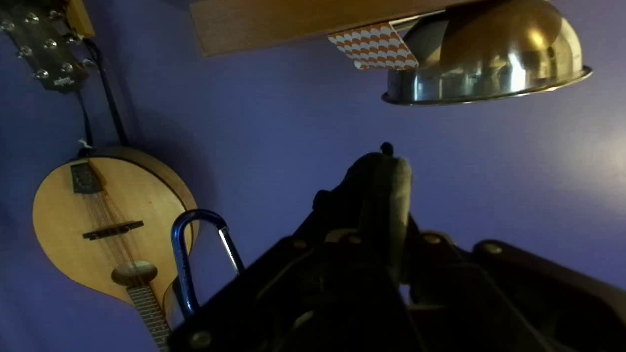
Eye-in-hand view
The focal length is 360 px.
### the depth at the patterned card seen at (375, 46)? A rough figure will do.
~0.34 meters

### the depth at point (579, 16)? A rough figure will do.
~0.57 meters

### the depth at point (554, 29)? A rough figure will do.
~0.32 meters

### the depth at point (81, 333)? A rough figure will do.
~0.86 meters

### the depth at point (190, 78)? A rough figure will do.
~0.65 meters

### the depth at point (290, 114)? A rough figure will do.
~0.65 meters

